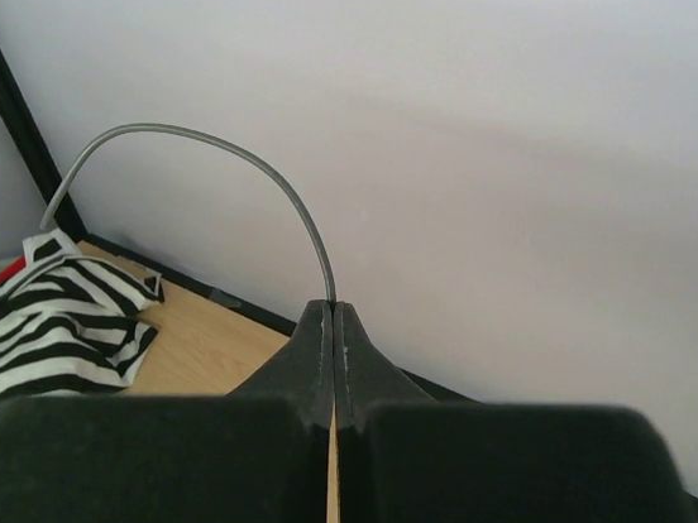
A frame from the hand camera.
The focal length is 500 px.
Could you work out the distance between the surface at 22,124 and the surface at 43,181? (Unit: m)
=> 0.104 metres.
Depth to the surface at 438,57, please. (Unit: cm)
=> 39.7 centimetres.
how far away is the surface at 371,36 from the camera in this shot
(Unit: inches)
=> 16.2 inches.
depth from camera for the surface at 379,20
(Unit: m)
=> 0.400 metres.
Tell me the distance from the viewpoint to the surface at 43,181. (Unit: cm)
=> 80.0 centimetres.
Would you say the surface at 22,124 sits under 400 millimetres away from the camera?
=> No.
